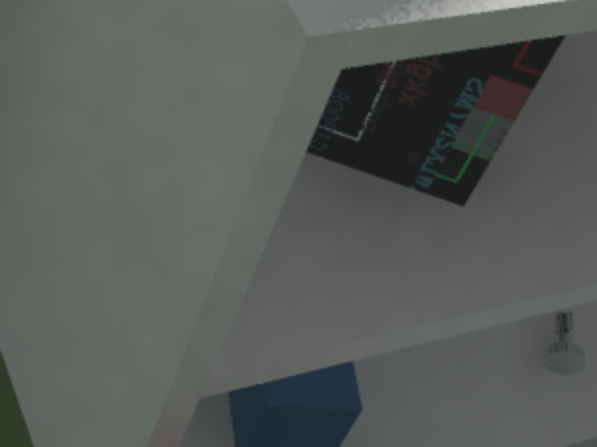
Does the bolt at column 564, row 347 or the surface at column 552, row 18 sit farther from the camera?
The bolt at column 564, row 347.
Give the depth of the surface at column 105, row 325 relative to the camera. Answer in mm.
463 mm.
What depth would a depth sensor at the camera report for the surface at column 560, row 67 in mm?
569 mm.
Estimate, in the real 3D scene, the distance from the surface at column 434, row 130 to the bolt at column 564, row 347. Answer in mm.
220 mm.
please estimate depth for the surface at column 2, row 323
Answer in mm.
591 mm.
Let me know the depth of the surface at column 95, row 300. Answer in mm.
467 mm.
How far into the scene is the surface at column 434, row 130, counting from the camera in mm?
475 mm.
